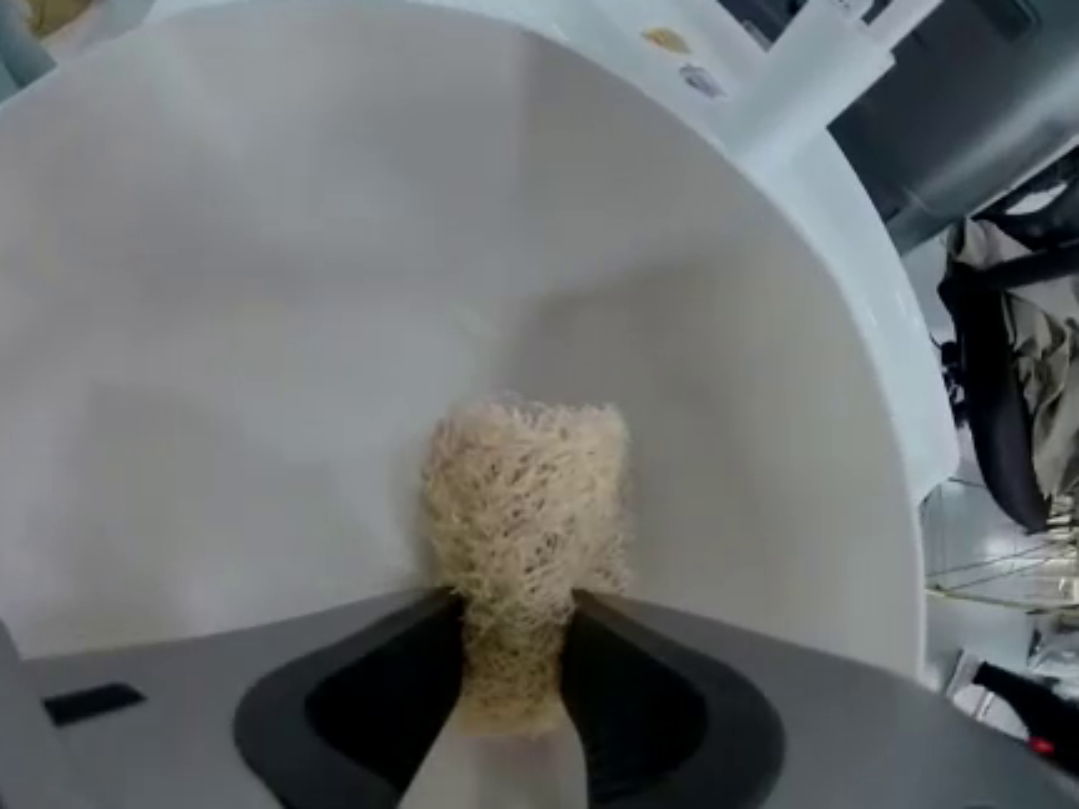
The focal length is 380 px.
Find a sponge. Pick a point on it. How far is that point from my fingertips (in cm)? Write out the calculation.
Where the fingertips would meet: pixel (498, 587), depth ≈ 10.7 cm
Sponge: pixel (528, 498), depth ≈ 9.1 cm
Forward = object depth - fingertip depth = 9.1 - 10.7 = -1.6 cm
Right of the fingertips ≈ 0.9 cm
Down from the fingertips ≈ -3.2 cm
Distance = √(forward² + right² + down²) = √((-1.6)² + 0.9² + (-3.2)²) = 3.7 cm
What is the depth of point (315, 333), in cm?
12.1
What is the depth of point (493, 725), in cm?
9.7
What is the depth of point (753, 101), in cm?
17.5
